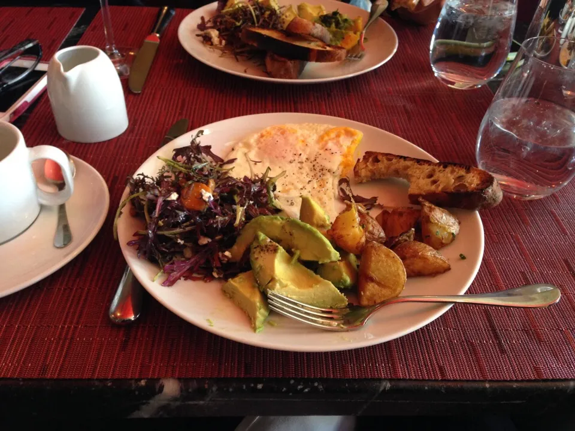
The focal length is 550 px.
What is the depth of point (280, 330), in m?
0.42
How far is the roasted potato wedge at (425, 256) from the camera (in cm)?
45.7
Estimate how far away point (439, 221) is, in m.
0.49
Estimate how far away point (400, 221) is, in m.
0.51
